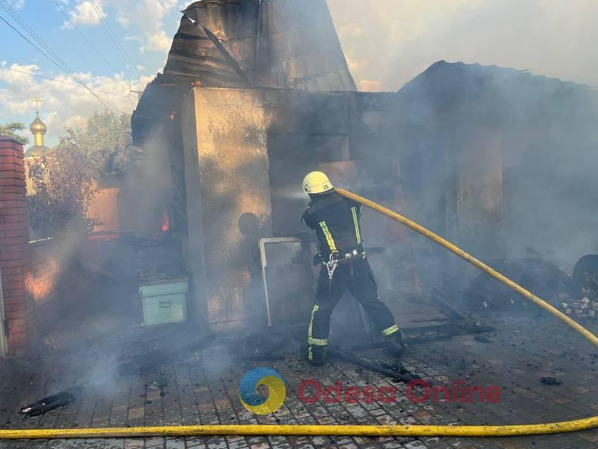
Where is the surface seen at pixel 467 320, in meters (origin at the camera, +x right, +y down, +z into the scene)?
(2.60, 1.47, 6.17)

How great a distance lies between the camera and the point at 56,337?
6.33 metres

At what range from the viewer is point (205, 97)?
585 centimetres

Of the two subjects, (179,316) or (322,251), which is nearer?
(322,251)

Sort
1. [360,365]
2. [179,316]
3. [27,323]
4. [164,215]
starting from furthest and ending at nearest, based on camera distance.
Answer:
[164,215], [179,316], [27,323], [360,365]

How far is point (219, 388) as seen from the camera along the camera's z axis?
4.26 metres

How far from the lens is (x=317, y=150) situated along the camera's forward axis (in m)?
6.75

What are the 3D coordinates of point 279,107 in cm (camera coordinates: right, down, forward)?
(-31, -183, 622)

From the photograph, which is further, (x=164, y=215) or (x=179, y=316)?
(x=164, y=215)

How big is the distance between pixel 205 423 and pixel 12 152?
461 cm

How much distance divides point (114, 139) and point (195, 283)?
28.4 meters

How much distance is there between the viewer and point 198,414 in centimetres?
373

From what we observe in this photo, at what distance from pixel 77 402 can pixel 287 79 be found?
17.3ft

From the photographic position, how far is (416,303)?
6483mm

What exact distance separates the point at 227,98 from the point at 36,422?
4.55 meters

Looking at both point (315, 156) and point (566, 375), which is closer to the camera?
point (566, 375)

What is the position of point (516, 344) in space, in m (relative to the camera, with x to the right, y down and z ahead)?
(2.84, 1.56, 5.23)

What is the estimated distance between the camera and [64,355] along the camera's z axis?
5546mm

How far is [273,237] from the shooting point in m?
6.24

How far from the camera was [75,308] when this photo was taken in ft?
26.9

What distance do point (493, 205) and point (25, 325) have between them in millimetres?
8375

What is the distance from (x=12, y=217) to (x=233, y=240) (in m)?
3.05

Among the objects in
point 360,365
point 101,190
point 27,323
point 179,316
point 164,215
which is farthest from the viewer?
point 101,190
